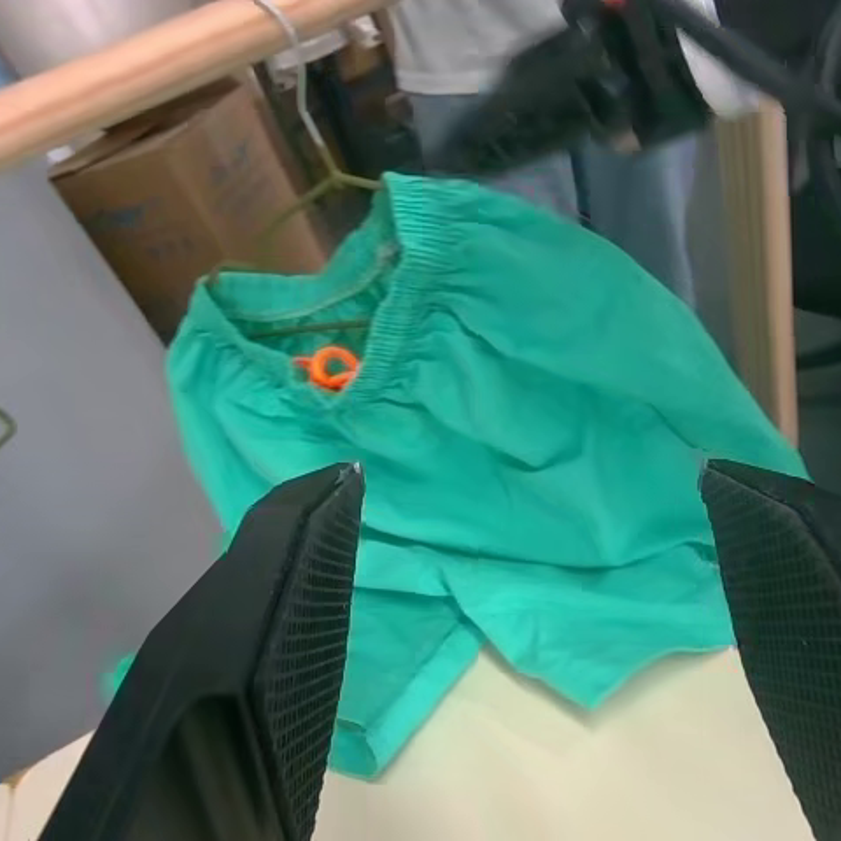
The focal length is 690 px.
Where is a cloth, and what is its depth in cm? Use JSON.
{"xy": [538, 402], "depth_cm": 36.1}
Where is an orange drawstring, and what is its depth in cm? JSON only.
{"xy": [316, 367], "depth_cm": 38.1}
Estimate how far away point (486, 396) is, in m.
0.360
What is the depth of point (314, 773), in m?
0.076
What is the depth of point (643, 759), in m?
0.304
